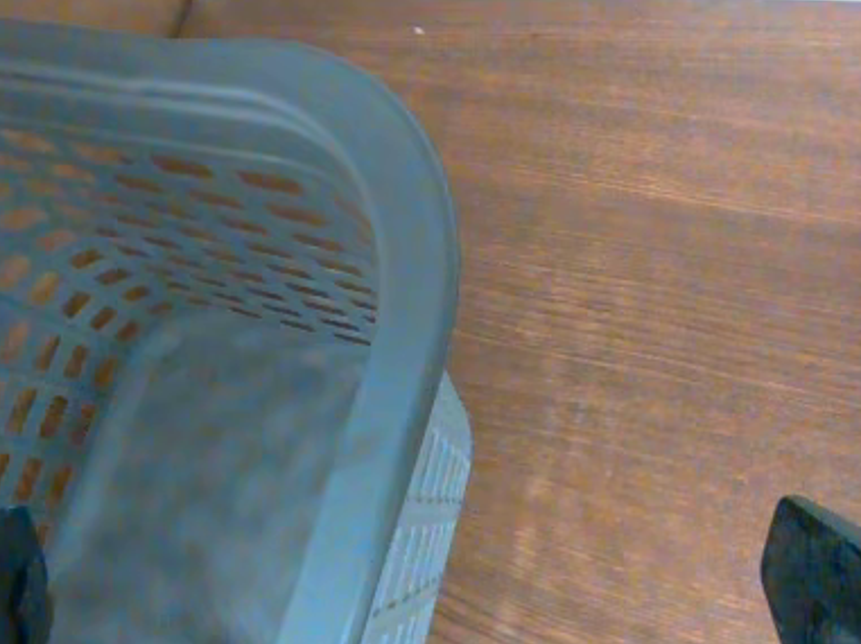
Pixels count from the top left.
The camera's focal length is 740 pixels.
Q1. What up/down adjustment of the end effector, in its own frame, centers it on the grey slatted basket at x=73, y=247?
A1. It's 84 millimeters down in the gripper's frame.

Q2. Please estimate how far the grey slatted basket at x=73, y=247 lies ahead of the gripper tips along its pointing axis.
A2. Estimated 293 millimeters.

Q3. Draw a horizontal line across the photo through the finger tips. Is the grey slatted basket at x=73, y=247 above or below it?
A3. The grey slatted basket at x=73, y=247 appears above the finger tips in the photo.

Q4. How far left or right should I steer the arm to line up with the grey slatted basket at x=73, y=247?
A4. 183 millimeters left.

